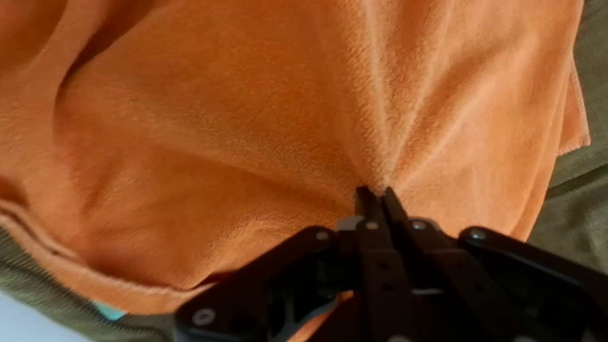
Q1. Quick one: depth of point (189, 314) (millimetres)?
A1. 85

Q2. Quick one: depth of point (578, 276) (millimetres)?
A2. 98

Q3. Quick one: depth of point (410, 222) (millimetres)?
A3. 131

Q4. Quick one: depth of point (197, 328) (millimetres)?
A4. 81

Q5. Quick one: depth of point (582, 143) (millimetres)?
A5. 550

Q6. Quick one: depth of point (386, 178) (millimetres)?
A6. 161

